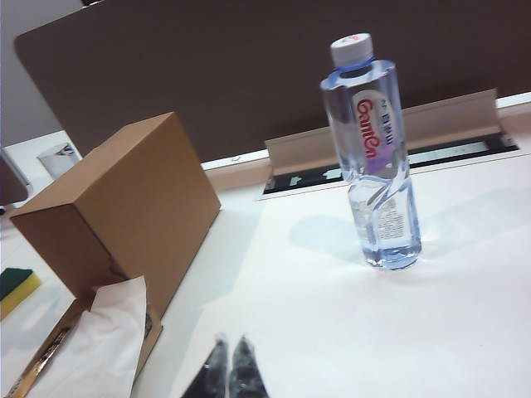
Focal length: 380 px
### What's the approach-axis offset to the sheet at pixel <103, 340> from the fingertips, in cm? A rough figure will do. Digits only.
17

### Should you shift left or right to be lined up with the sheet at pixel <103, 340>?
left

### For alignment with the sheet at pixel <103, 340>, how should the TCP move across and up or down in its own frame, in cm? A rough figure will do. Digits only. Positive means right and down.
[-15, 22]

